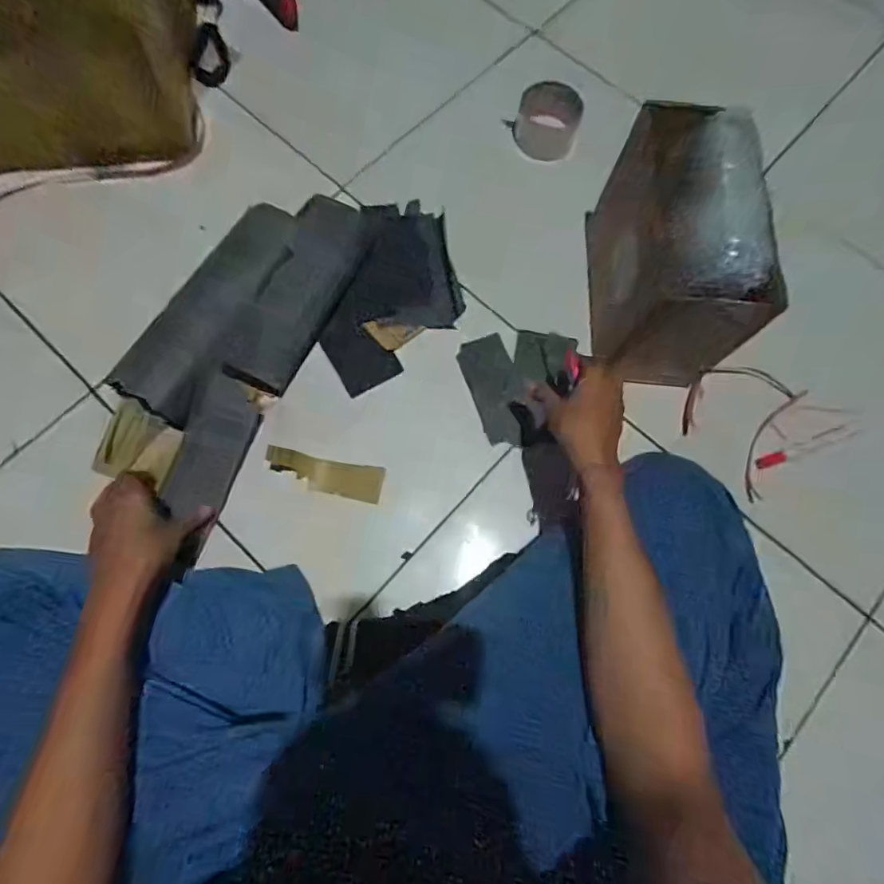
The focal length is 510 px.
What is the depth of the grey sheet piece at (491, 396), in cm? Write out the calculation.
Edges: (477, 338), (519, 446)
Real span ≈ 13.6 cm
Span in pixels = sqrt((519 - 477)^2 + (446 - 338)^2) = 116 px
Depth = focal length * real span / span in pixels = 510 * 13.6 / 116 = 59.8 cm
